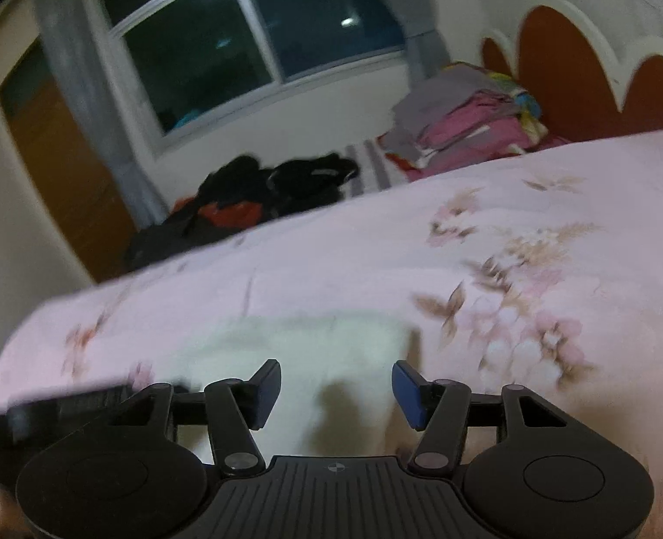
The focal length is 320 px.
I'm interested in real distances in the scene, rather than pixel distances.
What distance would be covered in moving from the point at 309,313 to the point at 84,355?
0.372 m

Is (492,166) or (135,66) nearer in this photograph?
(492,166)

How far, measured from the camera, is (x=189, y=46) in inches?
56.89

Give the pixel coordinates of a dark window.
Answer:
(233,46)

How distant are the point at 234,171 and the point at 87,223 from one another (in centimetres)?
150.7

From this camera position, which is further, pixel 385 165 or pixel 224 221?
pixel 385 165

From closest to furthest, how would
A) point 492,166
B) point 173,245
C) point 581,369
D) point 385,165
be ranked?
1. point 581,369
2. point 492,166
3. point 173,245
4. point 385,165

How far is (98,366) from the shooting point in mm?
345

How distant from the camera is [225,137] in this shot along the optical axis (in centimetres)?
173.0

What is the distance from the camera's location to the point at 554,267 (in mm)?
243

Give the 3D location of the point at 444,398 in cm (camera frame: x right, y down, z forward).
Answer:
(3.2, 3.6, 8.2)

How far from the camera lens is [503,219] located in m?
0.318

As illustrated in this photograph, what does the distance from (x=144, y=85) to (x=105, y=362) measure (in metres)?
1.947

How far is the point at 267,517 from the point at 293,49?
1.951 metres

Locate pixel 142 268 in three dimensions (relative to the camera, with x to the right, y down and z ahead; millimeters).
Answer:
(-696, -13, 1049)

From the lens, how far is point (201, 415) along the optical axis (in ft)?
0.262

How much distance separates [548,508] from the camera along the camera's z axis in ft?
0.116

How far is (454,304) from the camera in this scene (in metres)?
0.259
